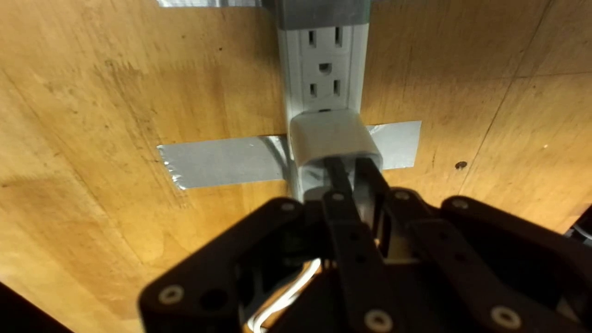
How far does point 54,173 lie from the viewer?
249 mm

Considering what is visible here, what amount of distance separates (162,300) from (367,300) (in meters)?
0.05

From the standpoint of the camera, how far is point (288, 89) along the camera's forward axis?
0.18 metres

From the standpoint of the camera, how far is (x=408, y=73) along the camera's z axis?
0.704ft

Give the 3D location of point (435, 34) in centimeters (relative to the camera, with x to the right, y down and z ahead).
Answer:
(8.0, -7.8, 19.7)

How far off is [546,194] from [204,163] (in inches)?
12.21

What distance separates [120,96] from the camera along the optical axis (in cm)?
21.0

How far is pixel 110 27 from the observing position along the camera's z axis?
18.0 centimetres

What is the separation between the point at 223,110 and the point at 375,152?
10.7 cm

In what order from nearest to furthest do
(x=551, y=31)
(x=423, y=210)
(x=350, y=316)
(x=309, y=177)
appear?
(x=350, y=316) < (x=423, y=210) < (x=309, y=177) < (x=551, y=31)

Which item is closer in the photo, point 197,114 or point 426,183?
point 197,114

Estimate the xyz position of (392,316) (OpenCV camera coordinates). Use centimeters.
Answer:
(1.9, 2.9, 6.7)

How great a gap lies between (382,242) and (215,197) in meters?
0.18

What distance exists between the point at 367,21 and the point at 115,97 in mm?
155

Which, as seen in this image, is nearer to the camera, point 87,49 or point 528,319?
point 528,319

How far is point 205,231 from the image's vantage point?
0.32 m

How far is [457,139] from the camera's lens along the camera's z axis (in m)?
0.26

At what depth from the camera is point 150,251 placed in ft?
1.09

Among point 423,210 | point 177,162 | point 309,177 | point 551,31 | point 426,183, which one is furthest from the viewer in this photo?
point 426,183

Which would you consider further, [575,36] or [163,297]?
[575,36]

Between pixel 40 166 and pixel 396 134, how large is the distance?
0.846 ft

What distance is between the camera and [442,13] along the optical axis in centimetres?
18.9

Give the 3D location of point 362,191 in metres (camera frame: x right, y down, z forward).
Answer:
(0.031, 0.011, 0.162)
